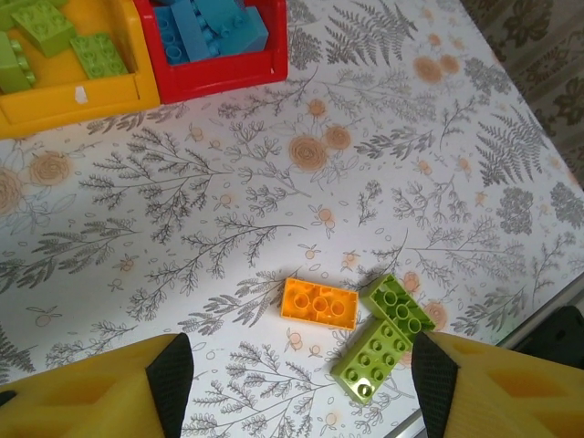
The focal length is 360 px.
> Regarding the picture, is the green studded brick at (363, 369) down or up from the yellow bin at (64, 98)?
Down
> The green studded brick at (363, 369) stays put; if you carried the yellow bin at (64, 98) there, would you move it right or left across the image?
Right
